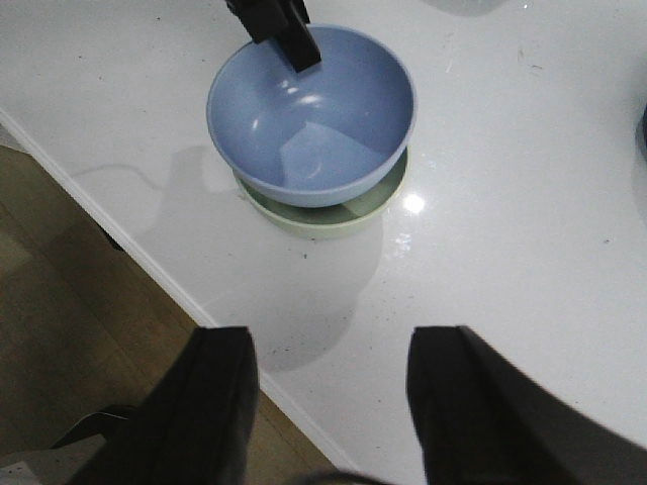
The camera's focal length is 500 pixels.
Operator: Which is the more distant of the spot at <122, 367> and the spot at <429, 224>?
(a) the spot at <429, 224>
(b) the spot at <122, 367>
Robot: (b)
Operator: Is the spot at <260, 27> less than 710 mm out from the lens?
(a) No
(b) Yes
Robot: (b)
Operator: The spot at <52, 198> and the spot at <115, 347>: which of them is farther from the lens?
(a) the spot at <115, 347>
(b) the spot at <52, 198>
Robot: (b)
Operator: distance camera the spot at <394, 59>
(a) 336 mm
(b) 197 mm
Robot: (a)
